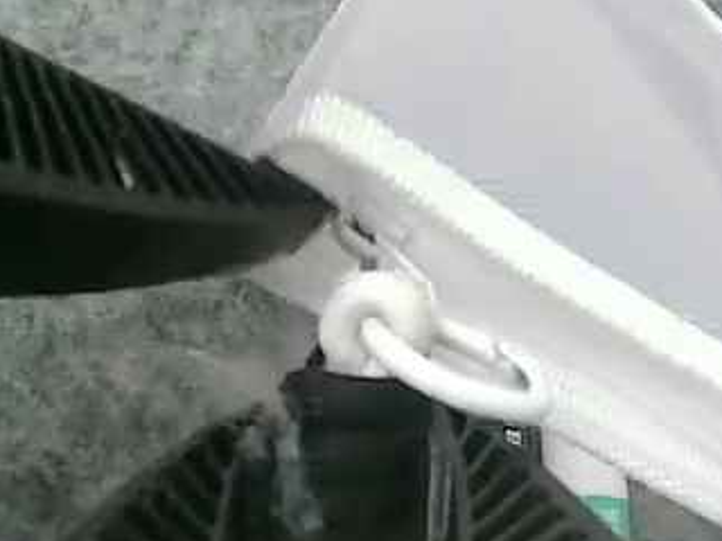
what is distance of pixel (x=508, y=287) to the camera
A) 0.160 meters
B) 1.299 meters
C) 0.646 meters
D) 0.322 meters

A) 0.160 meters

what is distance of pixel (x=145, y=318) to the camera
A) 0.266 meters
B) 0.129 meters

A) 0.266 meters

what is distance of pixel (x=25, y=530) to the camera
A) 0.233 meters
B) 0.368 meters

A) 0.233 meters

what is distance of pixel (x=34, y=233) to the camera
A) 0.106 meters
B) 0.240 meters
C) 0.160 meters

A) 0.106 meters

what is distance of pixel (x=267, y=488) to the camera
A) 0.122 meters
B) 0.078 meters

A) 0.122 meters

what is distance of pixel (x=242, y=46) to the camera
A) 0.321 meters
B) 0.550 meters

A) 0.321 meters

